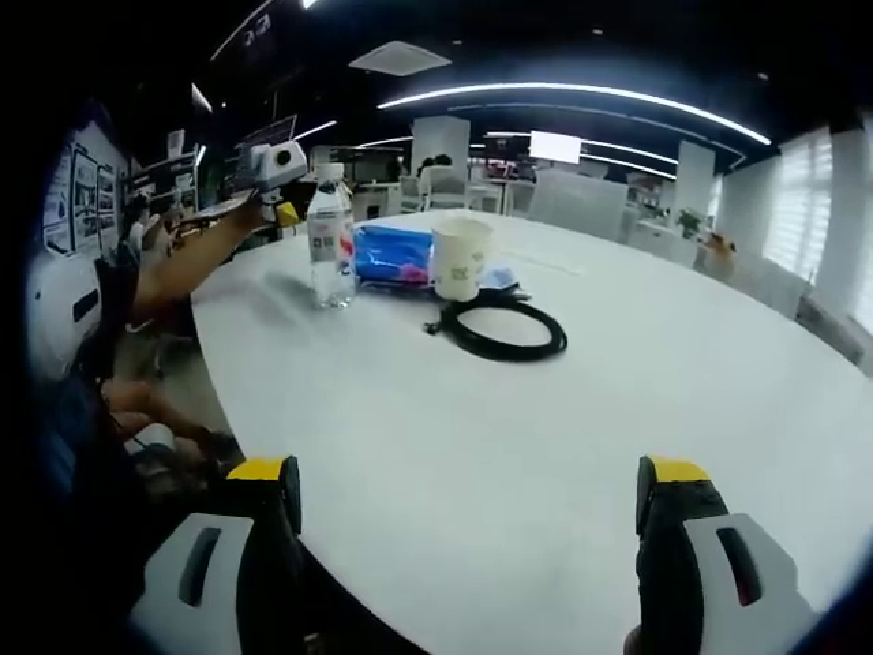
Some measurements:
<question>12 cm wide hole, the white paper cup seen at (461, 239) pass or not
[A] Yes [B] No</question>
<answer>[A] Yes</answer>
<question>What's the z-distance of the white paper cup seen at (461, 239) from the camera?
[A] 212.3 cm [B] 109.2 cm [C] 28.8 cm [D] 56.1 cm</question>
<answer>[C] 28.8 cm</answer>
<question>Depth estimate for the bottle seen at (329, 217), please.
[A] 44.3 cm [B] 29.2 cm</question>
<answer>[B] 29.2 cm</answer>
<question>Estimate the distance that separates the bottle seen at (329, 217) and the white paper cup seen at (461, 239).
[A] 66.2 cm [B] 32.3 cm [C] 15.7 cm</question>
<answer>[C] 15.7 cm</answer>
